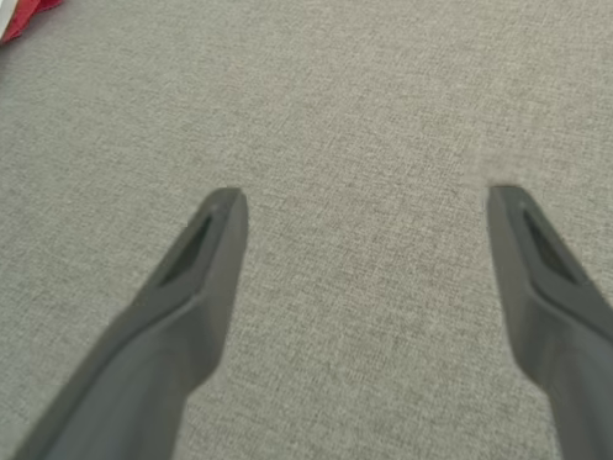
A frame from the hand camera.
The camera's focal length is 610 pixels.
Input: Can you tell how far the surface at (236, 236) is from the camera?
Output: ~100 mm.
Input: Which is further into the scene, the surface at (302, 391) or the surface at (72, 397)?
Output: The surface at (302, 391).
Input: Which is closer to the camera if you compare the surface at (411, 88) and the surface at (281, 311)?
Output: The surface at (281, 311).
